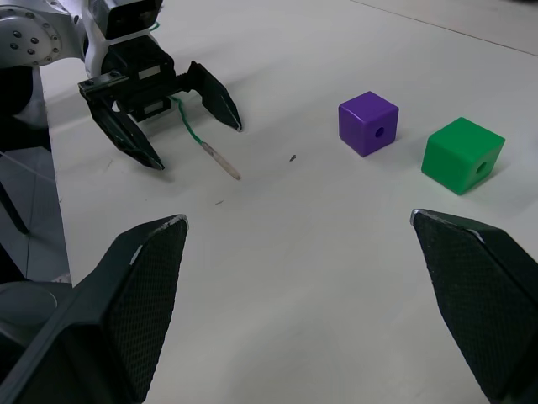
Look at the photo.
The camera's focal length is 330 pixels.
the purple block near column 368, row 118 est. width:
41 millimeters
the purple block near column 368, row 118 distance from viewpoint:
204 millimeters
